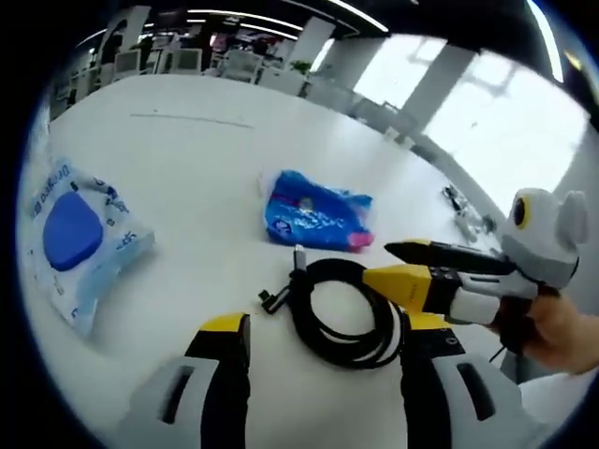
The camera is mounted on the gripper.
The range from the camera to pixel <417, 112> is 217.4 centimetres.
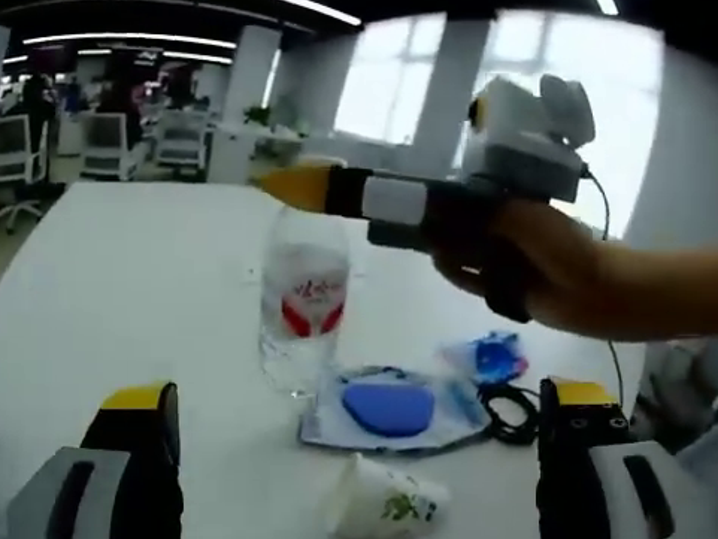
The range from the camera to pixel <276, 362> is 22.3 centimetres.
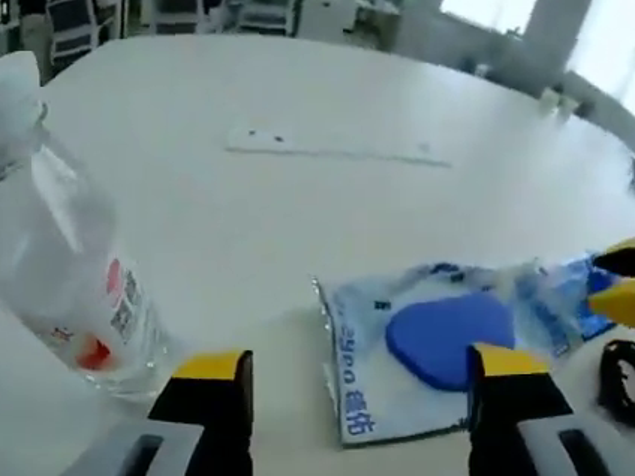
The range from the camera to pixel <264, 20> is 228.7 centimetres.
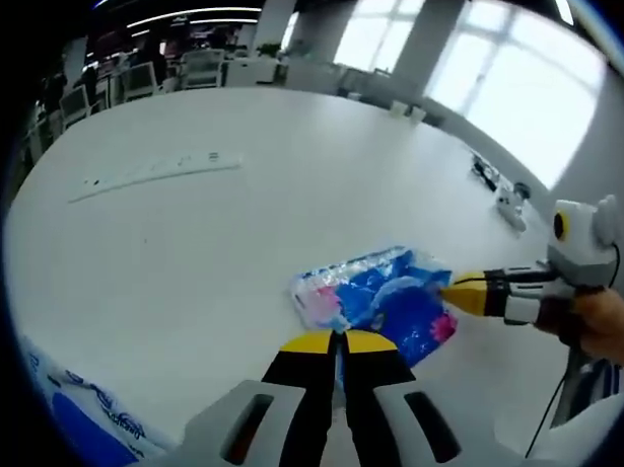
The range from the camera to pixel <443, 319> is 15.4 centimetres.
